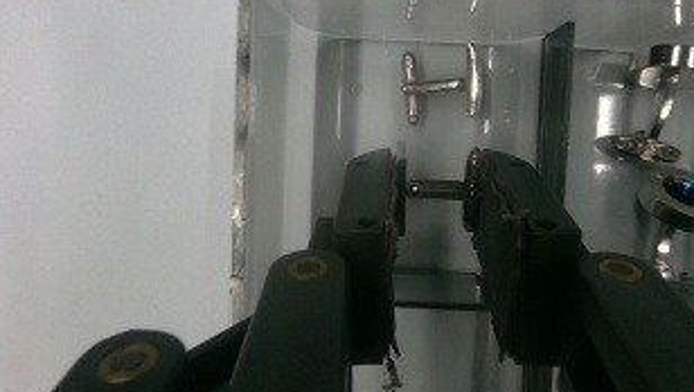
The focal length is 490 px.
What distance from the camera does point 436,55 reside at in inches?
4.73

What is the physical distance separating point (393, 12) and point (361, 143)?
0.123ft

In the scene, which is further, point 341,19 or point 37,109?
point 37,109

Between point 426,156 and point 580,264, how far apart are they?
2.30 inches

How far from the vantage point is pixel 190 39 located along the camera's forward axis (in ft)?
0.419

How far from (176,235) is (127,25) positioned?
56 mm

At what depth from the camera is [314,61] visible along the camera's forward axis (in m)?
0.123

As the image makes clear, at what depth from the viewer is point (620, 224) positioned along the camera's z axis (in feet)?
0.395

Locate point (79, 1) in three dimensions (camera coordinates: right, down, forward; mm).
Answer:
(-69, -51, 130)

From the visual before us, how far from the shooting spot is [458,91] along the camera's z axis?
120mm

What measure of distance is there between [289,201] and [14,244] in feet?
0.248

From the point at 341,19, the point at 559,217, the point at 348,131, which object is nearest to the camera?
the point at 559,217

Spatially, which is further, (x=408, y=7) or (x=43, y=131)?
(x=43, y=131)

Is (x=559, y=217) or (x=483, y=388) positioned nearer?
(x=559, y=217)

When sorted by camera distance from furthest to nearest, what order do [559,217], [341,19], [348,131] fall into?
[348,131] → [341,19] → [559,217]

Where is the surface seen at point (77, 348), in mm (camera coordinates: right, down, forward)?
(-72, 41, 140)

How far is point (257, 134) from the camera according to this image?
0.088 meters

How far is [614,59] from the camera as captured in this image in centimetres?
11.5

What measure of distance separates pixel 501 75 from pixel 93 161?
0.108 m

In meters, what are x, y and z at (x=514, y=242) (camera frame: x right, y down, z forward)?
(0.026, 0.007, 0.074)

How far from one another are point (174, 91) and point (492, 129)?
82 millimetres

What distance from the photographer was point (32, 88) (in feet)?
0.438

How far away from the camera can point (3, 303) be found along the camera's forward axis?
141mm
